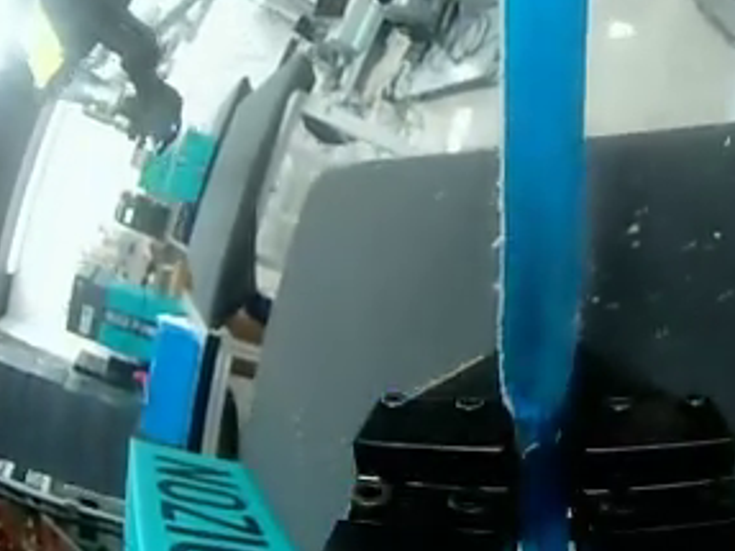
**I'm wondering how far point [160, 139] is from point [229, 244].
[a] 2.10 m
[b] 1.01 m**
b

**Which is at a greater distance from the camera, point [229, 244] or point [428, 326]?
[a] point [229, 244]
[b] point [428, 326]**
a

**Checking: how far is point [249, 301] from point [428, 326]?
[a] 0.21 m
[b] 0.61 m
[c] 0.36 m
[d] 1.02 m**
d

**At what distance from the camera does point [160, 139] appear?
[a] 0.50 m
[b] 0.30 m
[c] 0.11 m
[d] 0.18 m**
b

**What's the camera's distance to point [249, 301]?
[a] 2.58 m
[b] 5.01 m
[c] 1.33 m**
c

**What's the depth to point [193, 349]?
[a] 2.08 m
[b] 1.41 m**
b

**Which is the more distant of point [480, 257] and point [247, 203]?
[a] point [247, 203]
[b] point [480, 257]**
a

**Between point [193, 349] and point [247, 203], how far is it?
[a] 0.43 m
[b] 0.23 m**
a

